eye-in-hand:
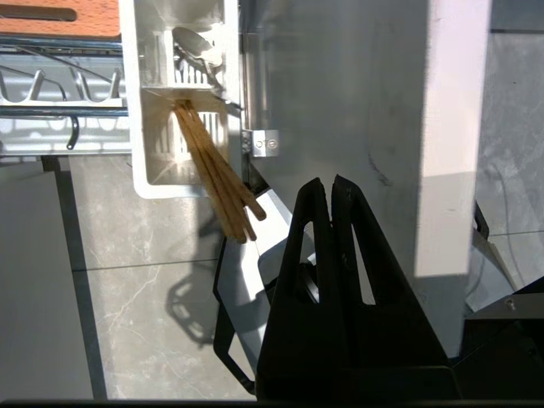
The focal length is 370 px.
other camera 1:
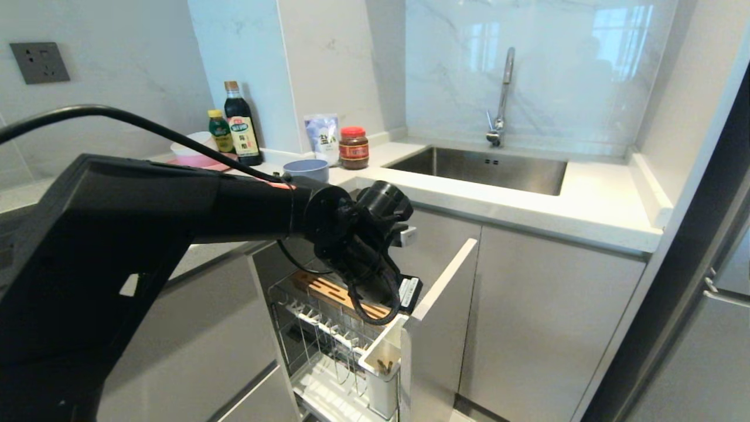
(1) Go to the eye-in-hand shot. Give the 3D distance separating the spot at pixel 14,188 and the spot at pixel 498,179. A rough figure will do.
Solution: Somewhere around 1084 mm.
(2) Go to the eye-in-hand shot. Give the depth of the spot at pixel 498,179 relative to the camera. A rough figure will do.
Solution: 951 mm.
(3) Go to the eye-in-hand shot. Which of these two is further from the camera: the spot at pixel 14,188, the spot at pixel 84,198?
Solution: The spot at pixel 84,198 is the more distant one.
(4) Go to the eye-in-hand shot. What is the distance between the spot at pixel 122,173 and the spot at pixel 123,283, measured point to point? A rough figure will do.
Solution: That's roughly 273 mm.
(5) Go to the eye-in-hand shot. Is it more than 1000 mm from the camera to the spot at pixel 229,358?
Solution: No.
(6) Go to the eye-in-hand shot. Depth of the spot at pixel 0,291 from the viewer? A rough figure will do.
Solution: 541 mm, roughly.
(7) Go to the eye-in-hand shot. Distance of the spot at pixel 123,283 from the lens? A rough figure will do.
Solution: Depth: 909 mm.
